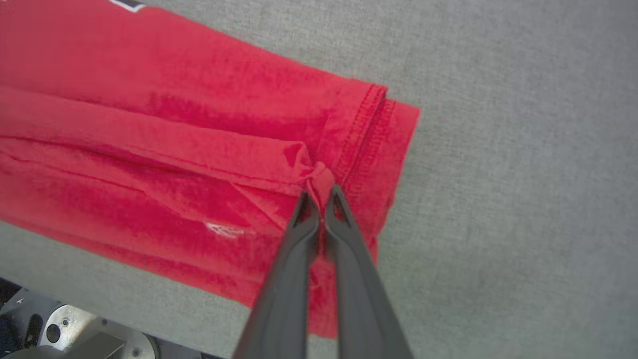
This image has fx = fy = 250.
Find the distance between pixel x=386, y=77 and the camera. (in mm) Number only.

132

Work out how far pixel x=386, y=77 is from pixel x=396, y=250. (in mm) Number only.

94

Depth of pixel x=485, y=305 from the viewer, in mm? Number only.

135

